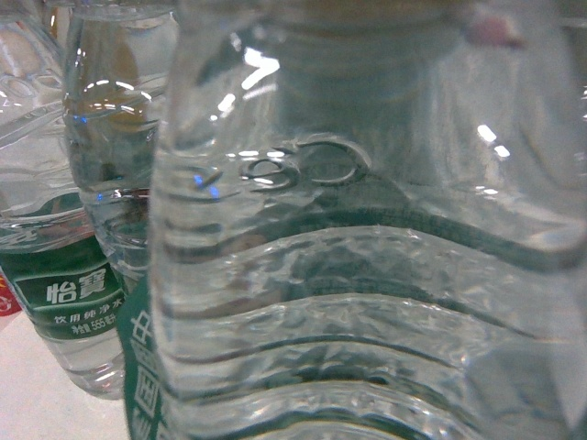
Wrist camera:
[request] please estimate depth for the spot at [61, 291]
A. 0.158 m B. 0.257 m C. 0.098 m D. 0.060 m
[reply] A.
[request] Is it the case that the spot at [142, 354] lies farther from the camera than the spot at [49, 236]?
A. Yes B. No
[reply] B.
[request] Which one is closer to the lens, the spot at [223, 362] or the spot at [117, 412], in this image?
A. the spot at [117, 412] B. the spot at [223, 362]
[reply] B.
[request] Depth to the spot at [87, 246], please.
A. 0.154 m B. 0.525 m C. 0.969 m D. 0.284 m
[reply] A.
[request] Depth reading at the spot at [24, 289]?
A. 0.157 m B. 0.232 m C. 0.508 m D. 0.344 m
[reply] A.
